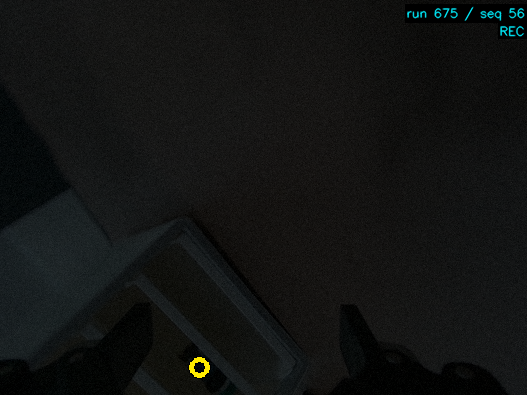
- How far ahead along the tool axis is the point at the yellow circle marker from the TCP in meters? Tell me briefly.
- Approximately 0.212 metres.
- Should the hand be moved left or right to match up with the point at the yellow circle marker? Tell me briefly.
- Left!
